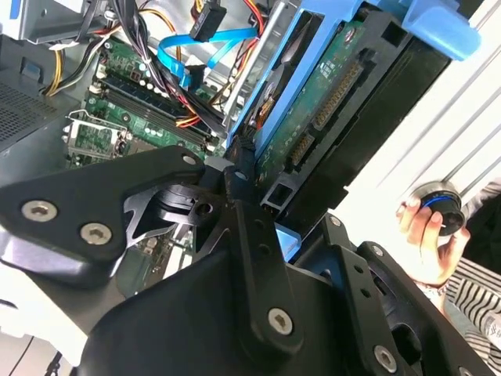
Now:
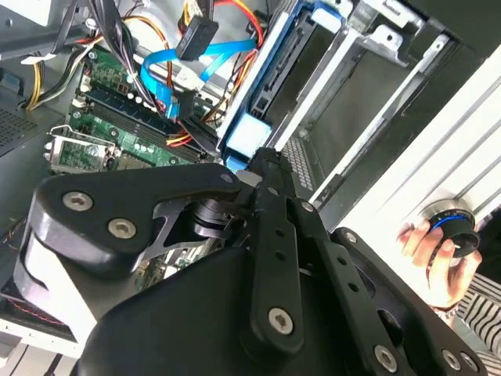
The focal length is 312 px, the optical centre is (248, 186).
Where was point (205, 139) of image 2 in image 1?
[212, 120]
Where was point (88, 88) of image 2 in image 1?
[103, 75]
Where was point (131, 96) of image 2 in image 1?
[143, 83]
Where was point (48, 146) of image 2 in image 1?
[66, 129]
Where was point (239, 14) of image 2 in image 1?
[241, 7]
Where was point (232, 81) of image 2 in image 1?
[235, 67]
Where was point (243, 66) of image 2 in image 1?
[246, 53]
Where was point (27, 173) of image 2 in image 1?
[47, 154]
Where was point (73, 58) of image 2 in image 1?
[91, 48]
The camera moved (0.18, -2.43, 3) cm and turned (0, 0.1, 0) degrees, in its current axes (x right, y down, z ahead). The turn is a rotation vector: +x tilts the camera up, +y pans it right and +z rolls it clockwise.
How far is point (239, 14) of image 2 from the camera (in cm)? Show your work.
Match in image 1: (241, 7)
Lens distortion: small
Corrected for the turn = (241, 7) rotated by (0, -0.1, 0) degrees = (240, 7)
Shift in y = 7 − 14 = -7 px, too small to triangulate
Depth ≈ 30.9 cm
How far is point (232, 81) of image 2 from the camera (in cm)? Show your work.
Match in image 1: (235, 67)
Lens distortion: small
Corrected for the turn = (235, 67) rotated by (0, -0.1, 0) degrees = (234, 67)
Shift in y = 67 − 81 = -14 px
Pixels from centre = 67 − 186 = -119 px
Depth = (focal length × move down − pixels from centre × move ahead) / shift = (312 × (-2.43) − (-119) × 3) / (-14) = (-758.16 − (-357)) / (-14) = -401.16 / (-14) = 28.7 cm
